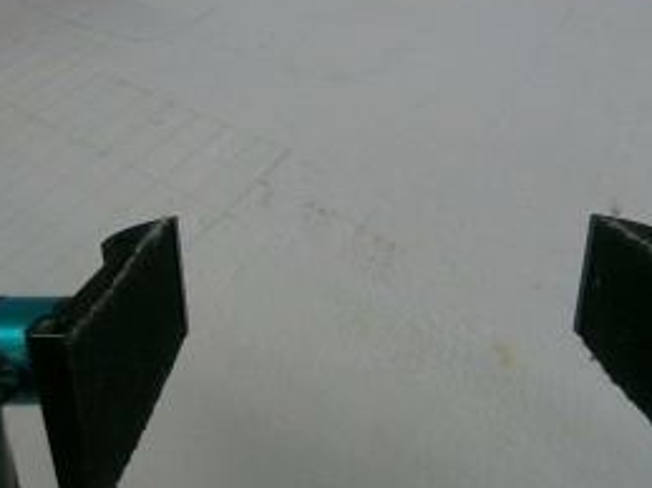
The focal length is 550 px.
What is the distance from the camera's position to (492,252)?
0.711 feet

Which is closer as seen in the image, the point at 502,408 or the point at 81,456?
the point at 81,456

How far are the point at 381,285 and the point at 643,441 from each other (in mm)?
97

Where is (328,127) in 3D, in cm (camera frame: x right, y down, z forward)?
(0.1, -5.9, 27.2)

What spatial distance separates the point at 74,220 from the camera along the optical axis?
237 millimetres

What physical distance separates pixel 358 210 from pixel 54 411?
178 millimetres

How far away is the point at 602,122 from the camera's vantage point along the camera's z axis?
268mm

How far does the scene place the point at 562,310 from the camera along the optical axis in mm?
198

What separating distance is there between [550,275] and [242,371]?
12.0cm

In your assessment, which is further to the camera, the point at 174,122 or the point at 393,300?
the point at 174,122

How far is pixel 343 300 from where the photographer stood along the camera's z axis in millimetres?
204

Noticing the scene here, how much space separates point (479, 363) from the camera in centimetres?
18.6

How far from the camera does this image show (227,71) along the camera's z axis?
0.31 m

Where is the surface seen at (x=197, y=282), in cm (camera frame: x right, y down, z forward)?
(-5.0, 1.5, 21.2)

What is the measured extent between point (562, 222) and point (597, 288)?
13.9 cm

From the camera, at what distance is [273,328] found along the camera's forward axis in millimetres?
197

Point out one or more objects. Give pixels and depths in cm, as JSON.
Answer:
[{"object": "white gridded mat", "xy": [358, 116], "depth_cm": 27.8}]
